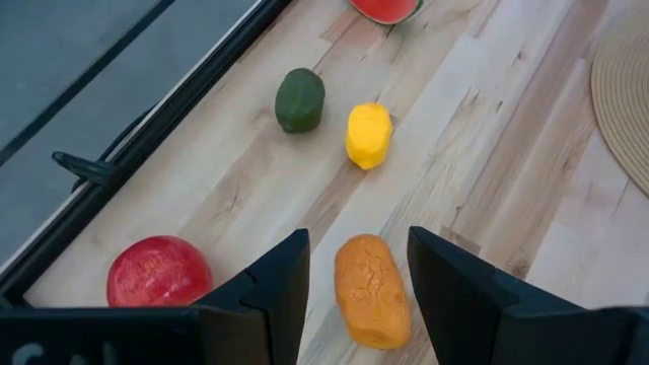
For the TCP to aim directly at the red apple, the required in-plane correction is 0.144 m left and 0.098 m down.
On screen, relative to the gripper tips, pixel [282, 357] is lower.
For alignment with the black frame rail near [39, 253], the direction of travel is left.
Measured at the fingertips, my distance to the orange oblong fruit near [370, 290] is 0.160 m.
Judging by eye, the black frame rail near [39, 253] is 0.335 m from the camera.
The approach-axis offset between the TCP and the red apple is 0.122 m.
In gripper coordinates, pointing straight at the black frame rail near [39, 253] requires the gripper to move down.
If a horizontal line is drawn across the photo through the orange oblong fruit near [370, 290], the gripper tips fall above it.
